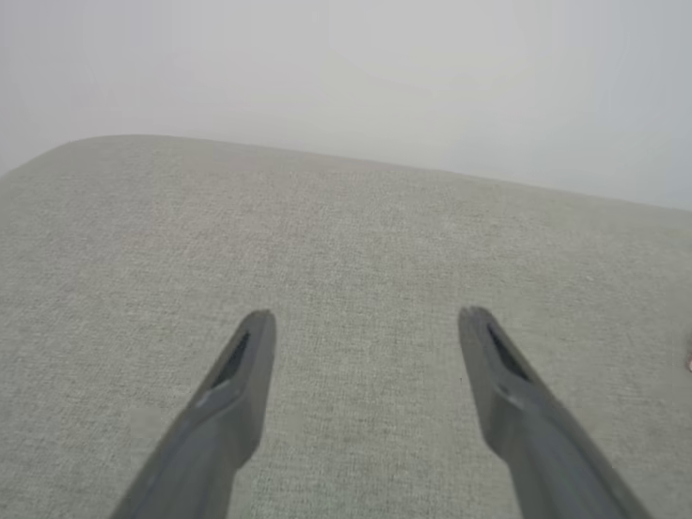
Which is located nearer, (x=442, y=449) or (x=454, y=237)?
(x=442, y=449)

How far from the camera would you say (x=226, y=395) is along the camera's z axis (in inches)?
3.20

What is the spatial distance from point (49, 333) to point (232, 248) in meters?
0.113

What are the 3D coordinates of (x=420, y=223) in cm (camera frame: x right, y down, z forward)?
(5.6, -2.8, 34.9)

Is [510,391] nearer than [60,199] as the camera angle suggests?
Yes

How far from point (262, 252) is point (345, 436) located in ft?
0.472

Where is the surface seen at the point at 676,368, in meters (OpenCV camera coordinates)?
(0.179, 0.059, 0.241)

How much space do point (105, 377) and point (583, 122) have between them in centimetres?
59.1

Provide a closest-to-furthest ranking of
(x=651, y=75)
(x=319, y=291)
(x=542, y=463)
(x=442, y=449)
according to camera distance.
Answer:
(x=542, y=463), (x=442, y=449), (x=319, y=291), (x=651, y=75)

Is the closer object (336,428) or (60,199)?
(336,428)

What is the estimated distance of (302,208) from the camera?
14.10 inches

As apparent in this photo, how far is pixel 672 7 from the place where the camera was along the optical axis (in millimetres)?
483

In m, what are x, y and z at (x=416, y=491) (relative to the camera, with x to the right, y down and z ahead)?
(0.028, 0.095, 0.188)

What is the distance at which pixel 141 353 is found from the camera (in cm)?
23.6

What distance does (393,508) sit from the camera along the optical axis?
0.183 meters

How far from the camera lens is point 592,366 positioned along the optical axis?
241mm

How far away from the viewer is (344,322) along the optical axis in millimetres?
262

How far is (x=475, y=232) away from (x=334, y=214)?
0.351ft

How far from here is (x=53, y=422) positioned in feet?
0.671

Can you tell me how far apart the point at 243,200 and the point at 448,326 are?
191 mm

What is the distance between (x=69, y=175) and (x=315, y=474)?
32.2 centimetres

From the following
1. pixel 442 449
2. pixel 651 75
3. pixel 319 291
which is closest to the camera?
pixel 442 449

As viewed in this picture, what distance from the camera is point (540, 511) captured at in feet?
0.219
